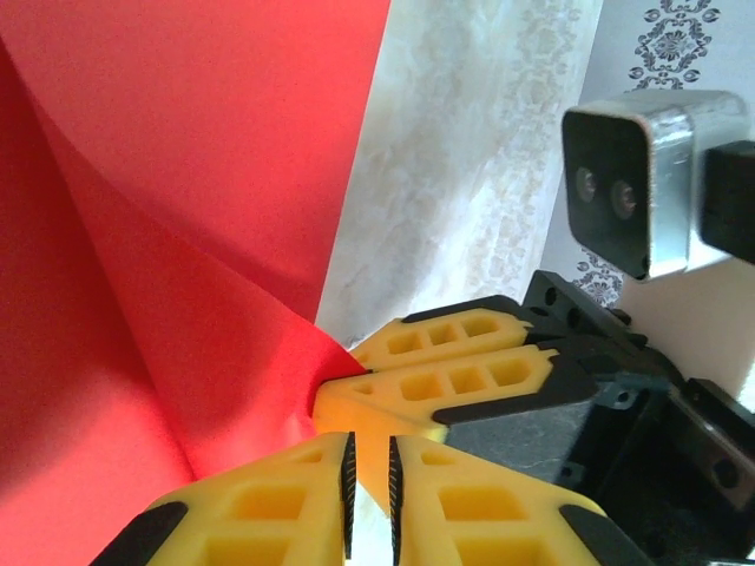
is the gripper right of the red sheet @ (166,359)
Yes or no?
Yes
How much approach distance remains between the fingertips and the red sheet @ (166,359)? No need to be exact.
Roughly 1 cm.
